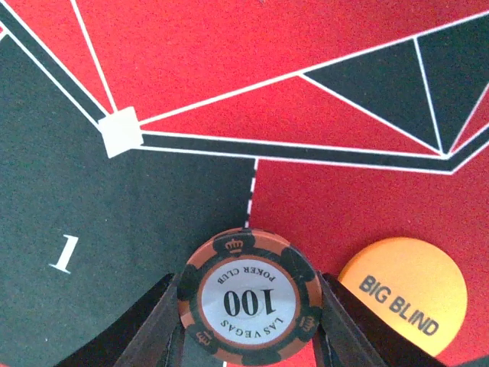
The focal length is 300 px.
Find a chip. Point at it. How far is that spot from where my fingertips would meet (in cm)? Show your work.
Where the fingertips would meet: pixel (247, 291), depth ≈ 9.5 cm
Chip: pixel (250, 294), depth ≈ 7.9 cm
Forward = object depth - fingertip depth = 7.9 - 9.5 = -1.6 cm
Right of the fingertips ≈ 0.0 cm
Down from the fingertips ≈ -0.5 cm
Distance = √(forward² + right² + down²) = √((-1.6)² + 0.0² + (-0.5)²) = 1.7 cm
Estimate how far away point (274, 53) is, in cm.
9.5
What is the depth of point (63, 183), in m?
0.097
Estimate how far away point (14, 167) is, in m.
0.096
